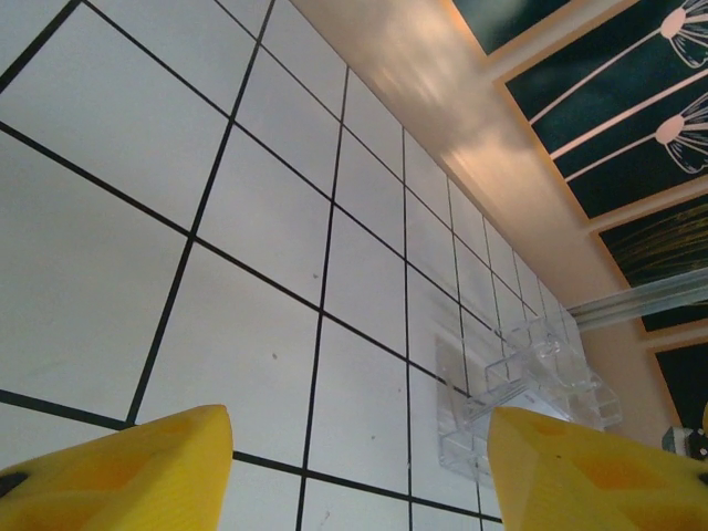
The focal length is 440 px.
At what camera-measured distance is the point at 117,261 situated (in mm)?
197

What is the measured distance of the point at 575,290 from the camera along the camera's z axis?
2.798 feet

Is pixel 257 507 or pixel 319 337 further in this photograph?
pixel 319 337

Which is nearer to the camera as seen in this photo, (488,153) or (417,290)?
(417,290)

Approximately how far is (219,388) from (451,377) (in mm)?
244

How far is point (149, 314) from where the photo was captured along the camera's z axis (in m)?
0.200

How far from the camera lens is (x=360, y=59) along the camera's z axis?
19.00 inches

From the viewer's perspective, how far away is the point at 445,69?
1.628 feet

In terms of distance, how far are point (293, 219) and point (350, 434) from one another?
0.146 metres

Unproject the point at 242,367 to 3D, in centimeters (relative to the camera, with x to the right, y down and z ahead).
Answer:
(-5.7, 5.2, 22.9)

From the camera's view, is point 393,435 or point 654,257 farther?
point 654,257

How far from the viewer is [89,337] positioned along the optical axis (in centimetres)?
17.7

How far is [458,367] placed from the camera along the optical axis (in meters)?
0.416

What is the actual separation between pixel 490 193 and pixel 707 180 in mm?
307

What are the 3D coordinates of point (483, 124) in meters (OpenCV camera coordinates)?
(0.168, -0.183, 0.554)

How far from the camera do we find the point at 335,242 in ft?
1.092

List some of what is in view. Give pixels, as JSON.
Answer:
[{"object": "tray", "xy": [520, 382]}]

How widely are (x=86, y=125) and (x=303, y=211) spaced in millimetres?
144
